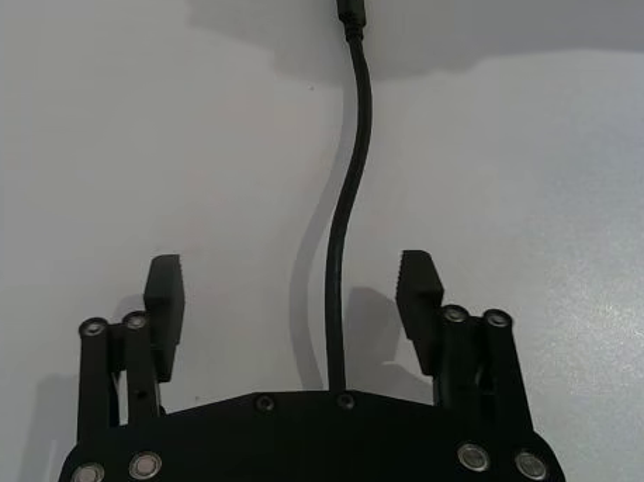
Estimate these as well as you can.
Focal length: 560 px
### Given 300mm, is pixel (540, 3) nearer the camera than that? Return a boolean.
True

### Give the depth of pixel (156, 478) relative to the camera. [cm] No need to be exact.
It's 10cm away.

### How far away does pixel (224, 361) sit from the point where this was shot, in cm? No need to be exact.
Roughly 17cm.

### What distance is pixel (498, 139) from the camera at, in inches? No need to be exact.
I'd say 8in.

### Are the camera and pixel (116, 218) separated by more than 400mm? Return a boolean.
False

